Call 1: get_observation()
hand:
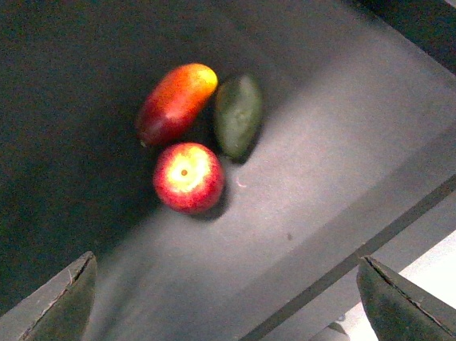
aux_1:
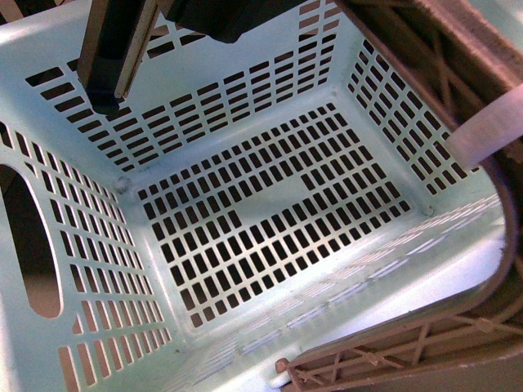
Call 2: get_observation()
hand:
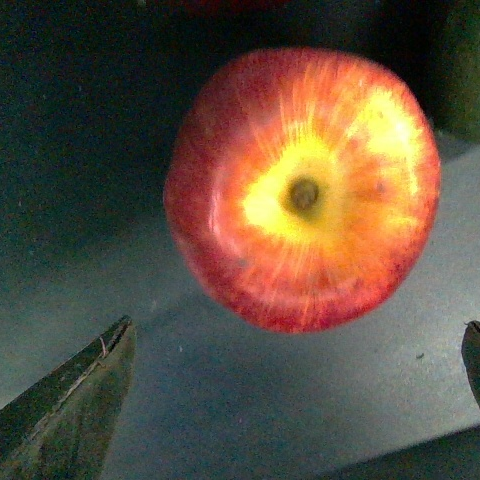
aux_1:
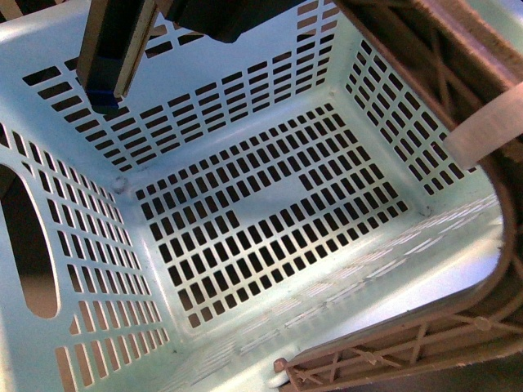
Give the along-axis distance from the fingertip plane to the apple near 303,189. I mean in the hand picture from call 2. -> Approx. 0.5 inches
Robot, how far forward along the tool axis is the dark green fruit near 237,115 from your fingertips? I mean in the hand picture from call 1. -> Approx. 10.9 inches
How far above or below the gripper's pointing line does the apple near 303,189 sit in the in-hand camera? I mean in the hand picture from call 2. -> Up by 1.3 inches
